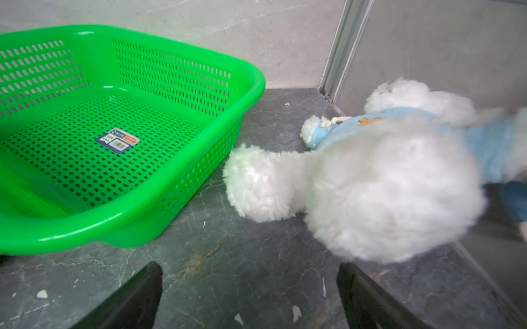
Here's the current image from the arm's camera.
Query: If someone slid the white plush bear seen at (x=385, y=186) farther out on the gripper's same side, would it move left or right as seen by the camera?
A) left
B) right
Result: B
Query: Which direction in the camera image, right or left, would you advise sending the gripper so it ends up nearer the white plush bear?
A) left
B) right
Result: B
